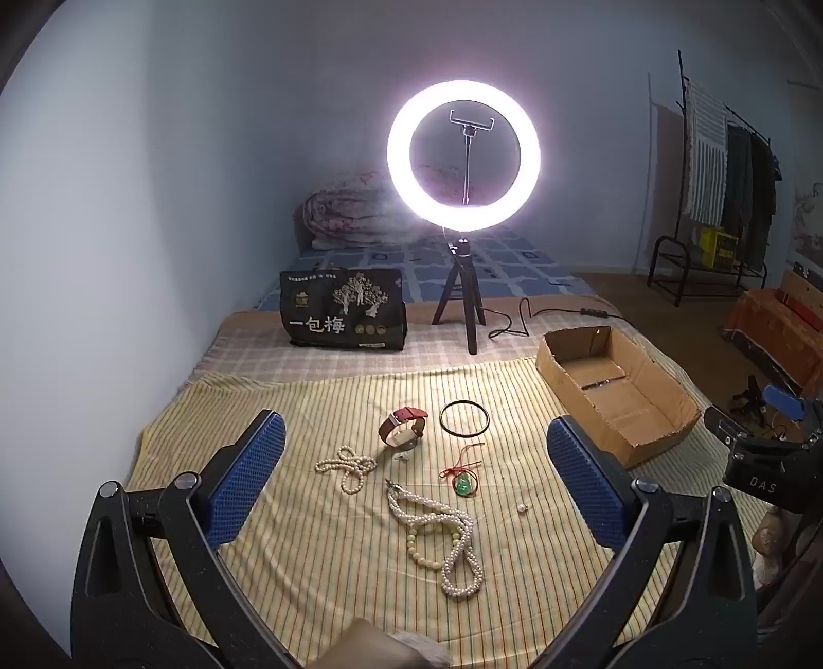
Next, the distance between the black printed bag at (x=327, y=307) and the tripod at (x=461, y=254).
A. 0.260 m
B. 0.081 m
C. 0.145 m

A. 0.260 m

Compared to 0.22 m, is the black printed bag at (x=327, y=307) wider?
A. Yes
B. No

B. No

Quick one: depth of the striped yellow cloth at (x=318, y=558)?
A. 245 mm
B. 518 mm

A. 245 mm

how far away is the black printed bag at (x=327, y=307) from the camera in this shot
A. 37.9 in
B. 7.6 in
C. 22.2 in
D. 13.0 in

C. 22.2 in

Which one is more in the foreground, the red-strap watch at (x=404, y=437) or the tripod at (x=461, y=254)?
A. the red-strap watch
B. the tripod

A. the red-strap watch

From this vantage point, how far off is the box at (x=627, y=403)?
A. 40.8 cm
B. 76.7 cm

A. 40.8 cm

